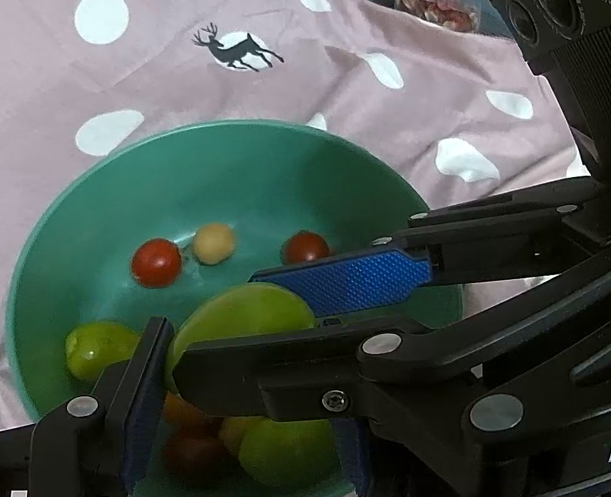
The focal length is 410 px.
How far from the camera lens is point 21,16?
13.26 inches

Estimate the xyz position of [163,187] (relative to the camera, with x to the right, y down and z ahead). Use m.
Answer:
(-0.084, -0.036, 0.234)

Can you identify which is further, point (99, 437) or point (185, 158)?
point (185, 158)

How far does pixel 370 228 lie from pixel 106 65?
36.0cm

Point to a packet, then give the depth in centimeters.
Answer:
(439, 6), 46.6 centimeters

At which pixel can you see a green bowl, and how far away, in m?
(49, 261), 0.179 m

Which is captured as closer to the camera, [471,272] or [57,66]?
[471,272]

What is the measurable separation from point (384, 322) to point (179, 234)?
0.20m

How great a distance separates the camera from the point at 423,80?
471 millimetres

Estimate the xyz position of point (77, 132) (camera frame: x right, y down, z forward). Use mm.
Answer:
(-211, -107, 331)

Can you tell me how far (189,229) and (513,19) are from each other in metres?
0.22

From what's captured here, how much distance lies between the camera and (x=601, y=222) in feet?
0.30

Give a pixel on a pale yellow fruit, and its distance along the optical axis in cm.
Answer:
(215, 241), 24.6 cm

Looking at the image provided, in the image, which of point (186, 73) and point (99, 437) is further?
point (186, 73)

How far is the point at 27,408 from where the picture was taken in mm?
121

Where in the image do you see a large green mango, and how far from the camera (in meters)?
(251, 313), 0.101 meters

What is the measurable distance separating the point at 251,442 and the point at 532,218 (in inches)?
5.20

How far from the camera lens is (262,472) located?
149mm

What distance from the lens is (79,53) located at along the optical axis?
381 mm

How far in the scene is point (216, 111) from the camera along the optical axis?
35.3 cm

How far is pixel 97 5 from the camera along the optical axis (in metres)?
0.38
